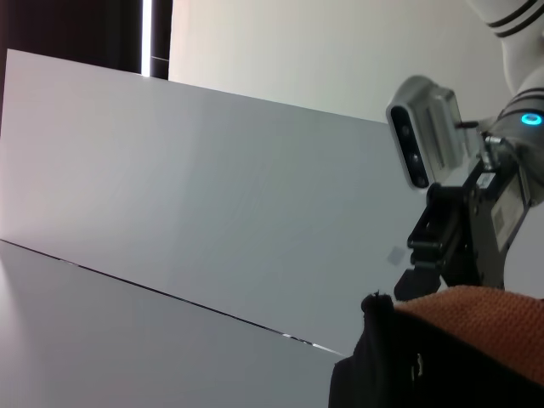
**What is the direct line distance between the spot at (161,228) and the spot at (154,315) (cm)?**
14.8 centimetres

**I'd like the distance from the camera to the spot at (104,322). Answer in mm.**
814 millimetres

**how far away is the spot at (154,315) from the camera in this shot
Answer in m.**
0.850 metres

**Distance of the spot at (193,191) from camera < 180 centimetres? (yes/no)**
yes

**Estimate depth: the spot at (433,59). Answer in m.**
1.734 metres

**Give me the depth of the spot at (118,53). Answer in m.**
2.794 metres

